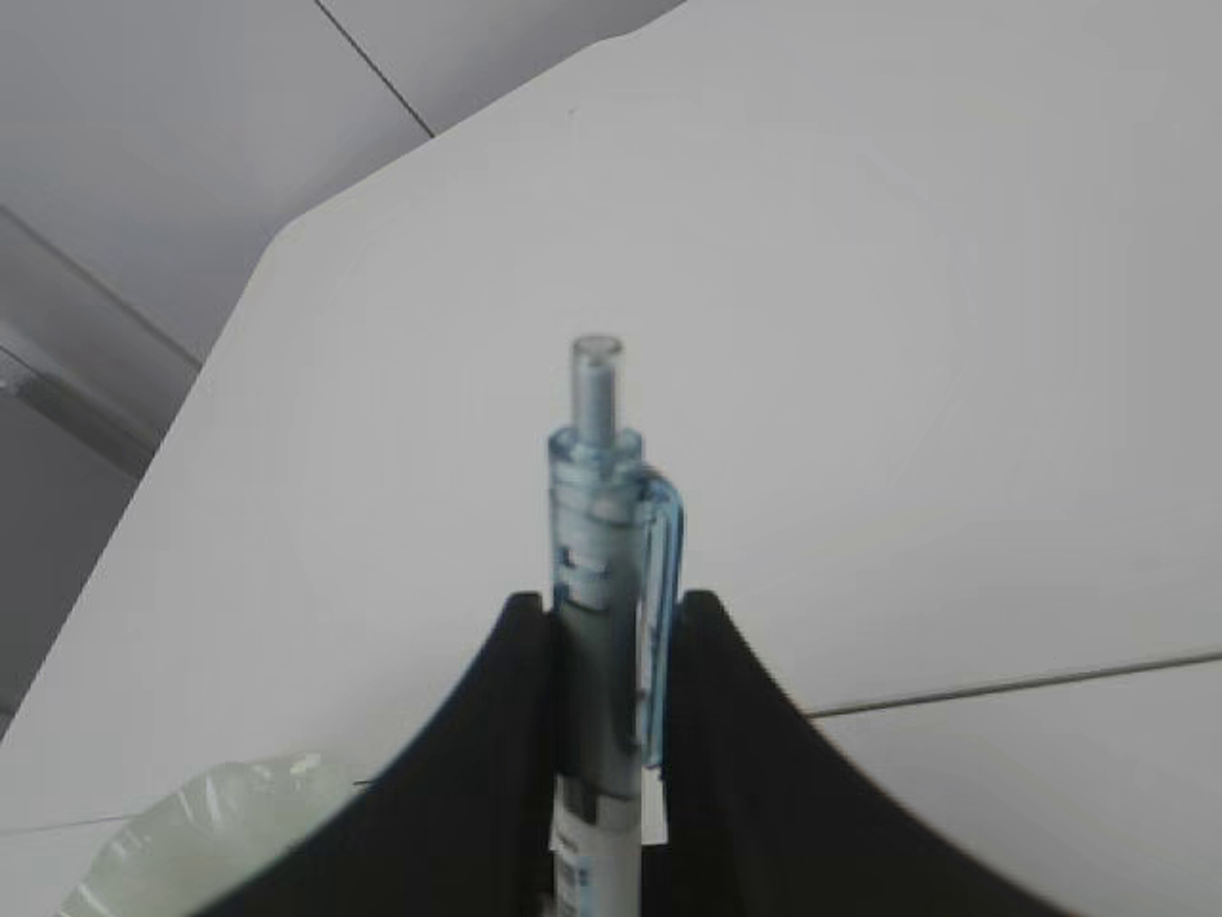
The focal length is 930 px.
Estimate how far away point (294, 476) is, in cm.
62.0
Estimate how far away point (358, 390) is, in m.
0.645
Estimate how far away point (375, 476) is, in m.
0.560
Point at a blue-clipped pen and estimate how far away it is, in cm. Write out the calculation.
Location: (608, 575)
Opposite edges: (564, 626), (671, 626)
Span in the image = 671 − 564 = 107 px
Physical span ≈ 1.2 cm
Distance = focal length × physical span / span in the image = 930 × 1.2 / 107 = 10.4 cm
